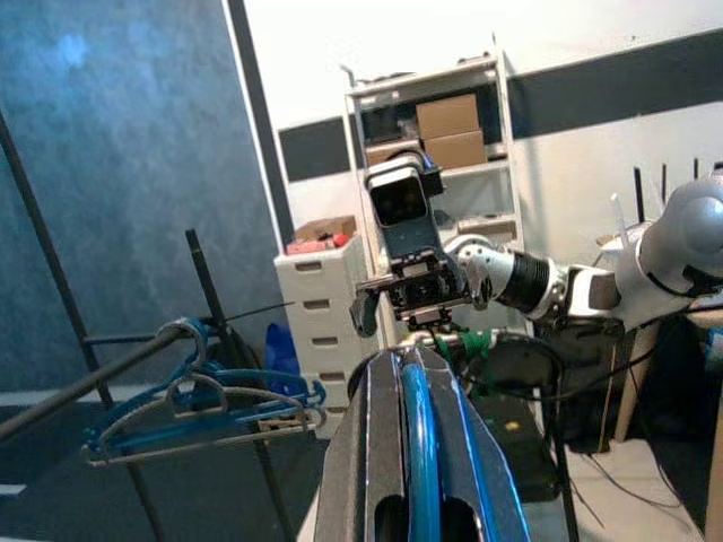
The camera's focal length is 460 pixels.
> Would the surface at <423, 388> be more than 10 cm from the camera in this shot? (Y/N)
N
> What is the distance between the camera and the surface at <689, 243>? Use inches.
approx. 13.0 in
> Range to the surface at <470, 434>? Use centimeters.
approx. 7.8 cm
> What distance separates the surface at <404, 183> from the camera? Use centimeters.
approx. 34.1 cm
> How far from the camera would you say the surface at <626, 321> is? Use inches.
approx. 17.5 in
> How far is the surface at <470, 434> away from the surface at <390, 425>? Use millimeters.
approx. 14 mm
